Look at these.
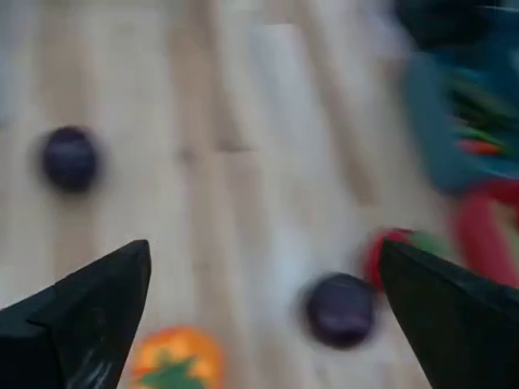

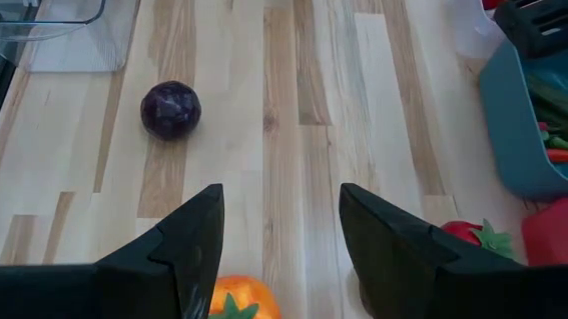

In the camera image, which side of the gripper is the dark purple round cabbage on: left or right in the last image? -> Left.
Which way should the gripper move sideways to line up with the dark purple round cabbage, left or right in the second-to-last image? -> Right.
